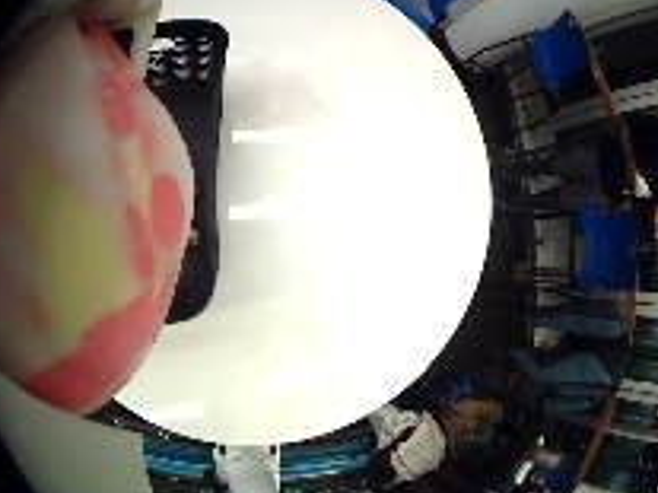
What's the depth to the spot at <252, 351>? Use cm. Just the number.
36.6
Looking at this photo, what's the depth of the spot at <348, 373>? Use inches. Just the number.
16.3
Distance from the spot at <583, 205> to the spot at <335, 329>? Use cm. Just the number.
156.4
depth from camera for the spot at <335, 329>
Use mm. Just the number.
409
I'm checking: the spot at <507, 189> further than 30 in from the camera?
yes
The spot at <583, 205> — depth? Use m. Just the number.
0.850
